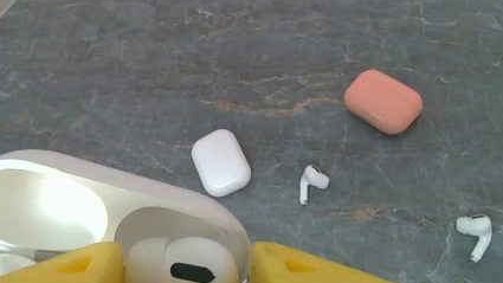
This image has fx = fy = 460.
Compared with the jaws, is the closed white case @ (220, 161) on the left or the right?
right

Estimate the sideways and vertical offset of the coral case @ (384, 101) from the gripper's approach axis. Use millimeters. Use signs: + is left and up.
(-169, -108)

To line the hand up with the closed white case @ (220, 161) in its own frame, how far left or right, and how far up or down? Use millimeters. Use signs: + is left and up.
(-32, -167)

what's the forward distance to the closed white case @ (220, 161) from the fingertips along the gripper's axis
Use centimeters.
27.4

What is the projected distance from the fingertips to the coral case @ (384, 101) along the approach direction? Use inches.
11.0

